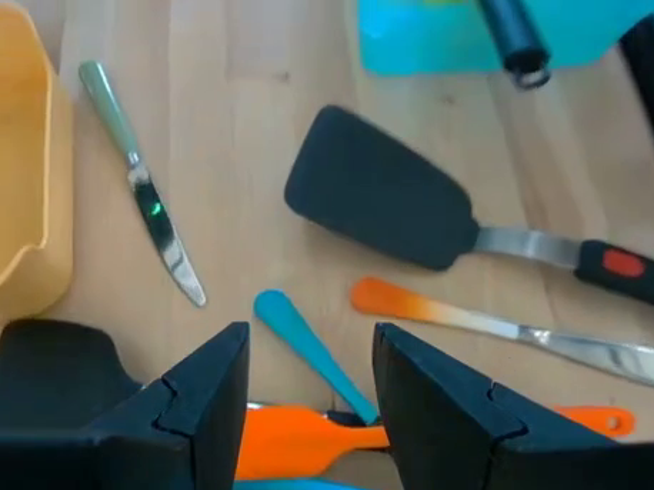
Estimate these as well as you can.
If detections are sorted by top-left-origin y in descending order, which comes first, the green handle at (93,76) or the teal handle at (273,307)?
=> The teal handle
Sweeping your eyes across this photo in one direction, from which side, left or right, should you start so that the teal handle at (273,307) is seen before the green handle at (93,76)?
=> Right
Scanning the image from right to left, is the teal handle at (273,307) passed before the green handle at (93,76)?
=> Yes
